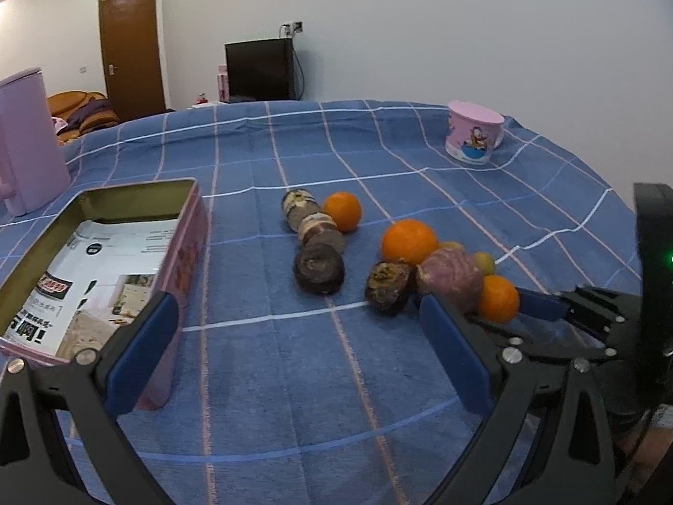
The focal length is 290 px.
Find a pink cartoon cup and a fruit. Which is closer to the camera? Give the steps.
Pink cartoon cup: pixel (474, 132), depth ≈ 38.3 cm
Fruit: pixel (342, 205), depth ≈ 25.3 cm
Depths: 25.3 < 38.3
Answer: fruit
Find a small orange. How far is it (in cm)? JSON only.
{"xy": [408, 240], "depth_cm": 20.6}
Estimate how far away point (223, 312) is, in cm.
19.0
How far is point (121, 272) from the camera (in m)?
0.218
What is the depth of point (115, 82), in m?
3.274
